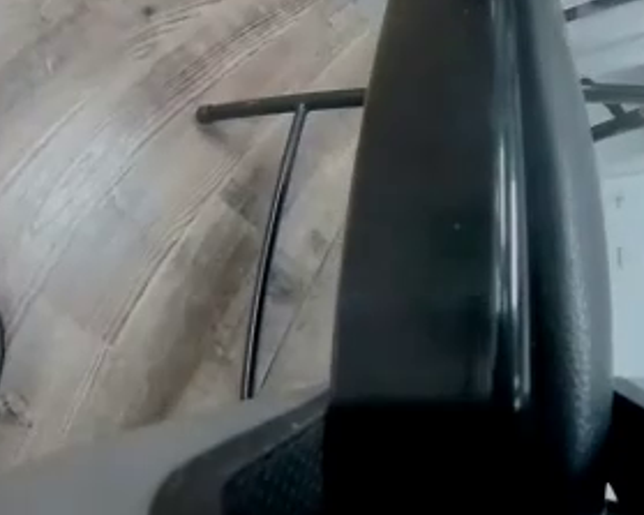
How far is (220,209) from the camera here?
536mm

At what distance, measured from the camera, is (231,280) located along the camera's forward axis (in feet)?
1.775

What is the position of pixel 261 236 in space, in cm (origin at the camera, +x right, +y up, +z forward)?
(-9.2, 3.1, 57.0)

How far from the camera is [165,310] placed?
0.489 metres

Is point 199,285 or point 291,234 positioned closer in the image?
point 199,285

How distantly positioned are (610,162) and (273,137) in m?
1.300

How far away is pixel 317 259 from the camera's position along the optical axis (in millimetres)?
623

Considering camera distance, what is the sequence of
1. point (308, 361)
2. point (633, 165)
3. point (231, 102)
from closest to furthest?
point (231, 102), point (308, 361), point (633, 165)

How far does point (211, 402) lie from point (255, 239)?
0.241m

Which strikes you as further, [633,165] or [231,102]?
[633,165]

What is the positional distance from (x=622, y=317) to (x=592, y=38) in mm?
1844

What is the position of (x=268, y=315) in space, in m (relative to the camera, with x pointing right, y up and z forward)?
(-0.082, -0.088, 0.573)

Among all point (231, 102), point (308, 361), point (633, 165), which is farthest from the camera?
point (633, 165)

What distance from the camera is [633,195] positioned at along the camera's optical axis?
92.4 cm

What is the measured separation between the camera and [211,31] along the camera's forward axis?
51.9cm

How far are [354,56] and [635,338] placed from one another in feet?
3.556

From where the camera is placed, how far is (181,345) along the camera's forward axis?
0.497 meters

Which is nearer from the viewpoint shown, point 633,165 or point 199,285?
point 199,285

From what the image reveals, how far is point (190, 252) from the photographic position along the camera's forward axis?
20.11 inches

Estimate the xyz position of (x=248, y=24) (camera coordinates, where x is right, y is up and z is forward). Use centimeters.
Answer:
(-15.2, 38.0, 55.3)

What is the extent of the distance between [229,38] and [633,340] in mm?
1226

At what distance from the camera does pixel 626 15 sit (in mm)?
1294
